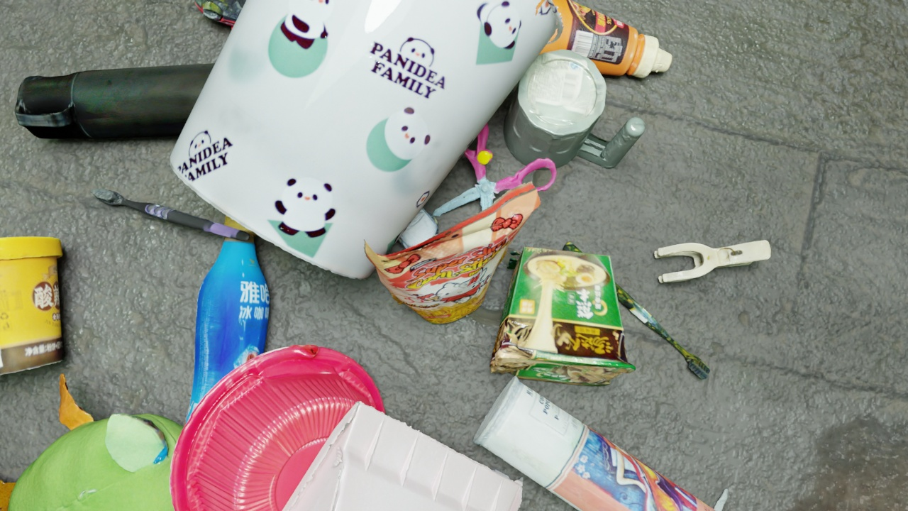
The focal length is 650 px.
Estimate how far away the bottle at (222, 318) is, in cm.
60.0
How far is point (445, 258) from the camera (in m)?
0.504
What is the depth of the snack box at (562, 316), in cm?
59.0
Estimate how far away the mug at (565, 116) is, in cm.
61.2
